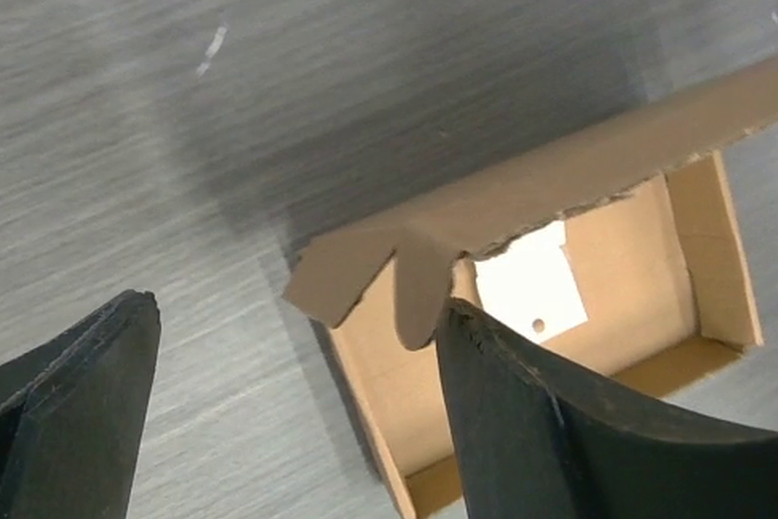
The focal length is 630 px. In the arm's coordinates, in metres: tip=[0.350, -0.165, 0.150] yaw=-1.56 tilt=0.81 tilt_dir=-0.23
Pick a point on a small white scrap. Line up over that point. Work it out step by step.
Small white scrap: pixel (221, 32)
Spot straight below the gripper: (222, 241)
Error right in the image ≈ 0.000 m
Error up in the image ≈ 0.090 m
Image right, in the arm's axes = (cos(yaw), sin(yaw)) = (cos(-1.56), sin(-1.56)) = (0.011, -1.000)
Image up, in the arm's axes = (-sin(yaw), cos(yaw)) = (1.000, 0.011)
Move = error right · image right + error up · image up = 0.000 · (0.011, -1.000) + 0.090 · (1.000, 0.011) = (0.090, 0.001) m
Target = tip + move = (0.350, -0.165) + (0.090, 0.001) = (0.440, -0.164) m
Length of the move = √(0.090² + 0.001²) = 0.090 m
Lined up to begin with (within 0.02 m)? 0.090 ≥ 0.02, so no
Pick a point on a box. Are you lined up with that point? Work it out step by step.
Box: pixel (665, 332)
Spot straight below the gripper: (222, 241)
Error right in the image ≈ 0.244 m
Error up in the image ≈ -0.057 m
Image right, in the arm's axes = (cos(yaw), sin(yaw)) = (cos(-1.56), sin(-1.56)) = (0.011, -1.000)
Image up, in the arm's axes = (-sin(yaw), cos(yaw)) = (1.000, 0.011)
Move = error right · image right + error up · image up = 0.244 · (0.011, -1.000) + (-0.057) · (1.000, 0.011) = (-0.054, -0.245) m
Target = tip + move = (0.350, -0.165) + (-0.054, -0.245) = (0.296, -0.410) m
Length of the move = √((-0.054)² + (-0.245)²) = 0.251 m
Lined up (within 0.02 m)? 0.251 ≥ 0.02, so no
